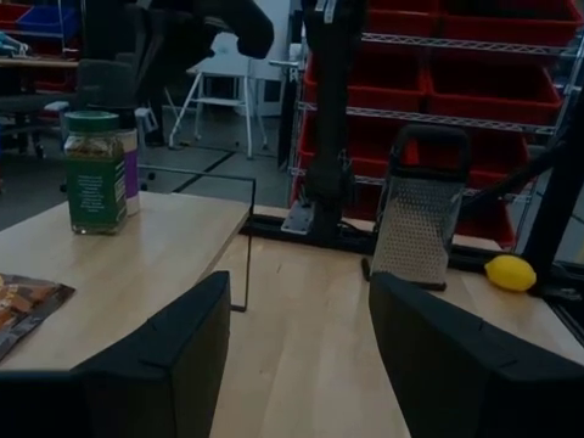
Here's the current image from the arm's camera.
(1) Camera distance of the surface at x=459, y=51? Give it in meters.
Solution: About 1.904 m.
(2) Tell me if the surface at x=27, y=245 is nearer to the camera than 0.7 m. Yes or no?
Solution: Yes.
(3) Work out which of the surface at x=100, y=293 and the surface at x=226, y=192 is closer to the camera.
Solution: The surface at x=100, y=293.
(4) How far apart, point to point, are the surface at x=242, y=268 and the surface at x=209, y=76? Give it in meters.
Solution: About 4.754 m.
